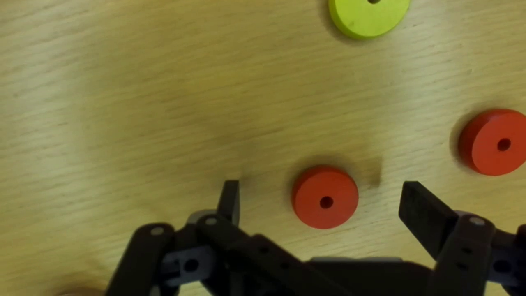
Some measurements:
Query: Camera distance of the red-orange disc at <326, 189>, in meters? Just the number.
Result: 0.164
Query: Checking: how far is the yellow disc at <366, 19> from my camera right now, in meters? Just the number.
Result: 0.138
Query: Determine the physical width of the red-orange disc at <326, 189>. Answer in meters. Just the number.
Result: 0.037
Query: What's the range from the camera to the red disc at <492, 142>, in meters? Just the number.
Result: 0.162
